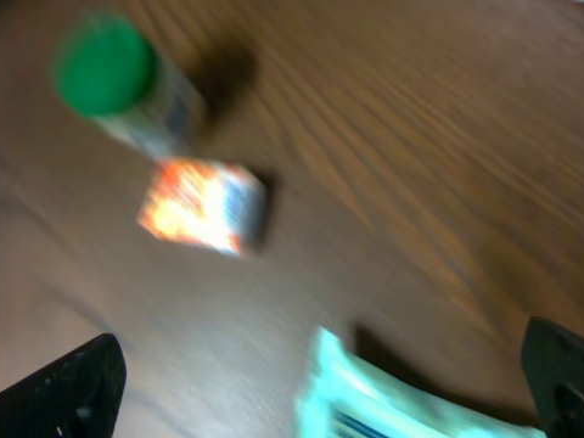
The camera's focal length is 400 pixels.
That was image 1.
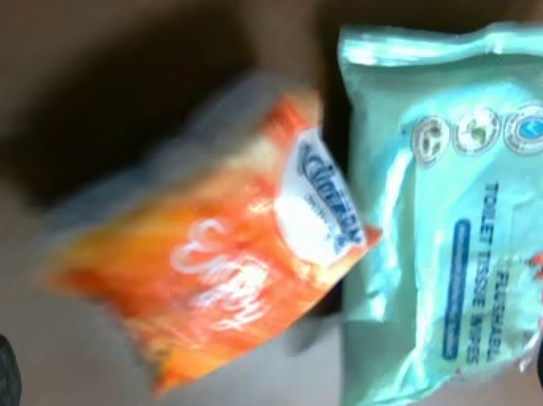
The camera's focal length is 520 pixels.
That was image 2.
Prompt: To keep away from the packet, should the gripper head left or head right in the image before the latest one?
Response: Right.

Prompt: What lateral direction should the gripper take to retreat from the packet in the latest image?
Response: Left.

